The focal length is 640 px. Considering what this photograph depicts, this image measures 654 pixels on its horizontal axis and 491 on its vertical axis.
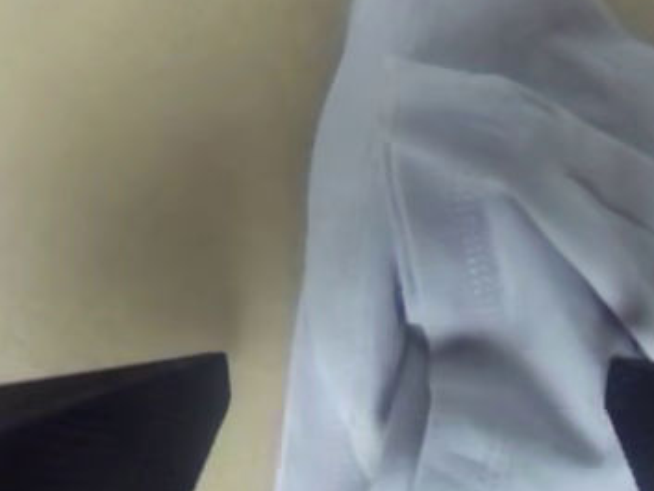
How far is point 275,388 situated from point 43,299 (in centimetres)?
5.2

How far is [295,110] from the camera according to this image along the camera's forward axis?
14.1 cm

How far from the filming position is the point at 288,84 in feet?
0.463

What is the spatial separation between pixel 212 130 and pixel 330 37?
0.037 metres

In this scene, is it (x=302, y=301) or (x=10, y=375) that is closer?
(x=10, y=375)

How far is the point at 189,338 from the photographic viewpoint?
129mm

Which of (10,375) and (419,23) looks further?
(419,23)

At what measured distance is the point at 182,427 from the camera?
0.096 meters

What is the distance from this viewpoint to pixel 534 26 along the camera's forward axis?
6.24 inches

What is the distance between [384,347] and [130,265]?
5.5 centimetres

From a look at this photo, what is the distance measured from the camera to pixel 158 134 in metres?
0.129

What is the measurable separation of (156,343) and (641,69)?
159mm

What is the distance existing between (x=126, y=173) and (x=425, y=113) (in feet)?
0.212

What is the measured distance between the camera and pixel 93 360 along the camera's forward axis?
0.394 feet

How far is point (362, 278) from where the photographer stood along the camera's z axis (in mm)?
133

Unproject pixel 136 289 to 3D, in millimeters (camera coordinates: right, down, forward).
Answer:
(-39, 9, 125)

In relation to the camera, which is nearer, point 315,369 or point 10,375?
point 10,375

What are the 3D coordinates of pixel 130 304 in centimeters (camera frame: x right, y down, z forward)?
(-4.0, 1.2, 12.4)

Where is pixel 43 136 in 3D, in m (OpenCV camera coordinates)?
(-0.058, -0.021, 0.119)

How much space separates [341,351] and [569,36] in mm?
109

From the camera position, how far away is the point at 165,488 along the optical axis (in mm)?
91
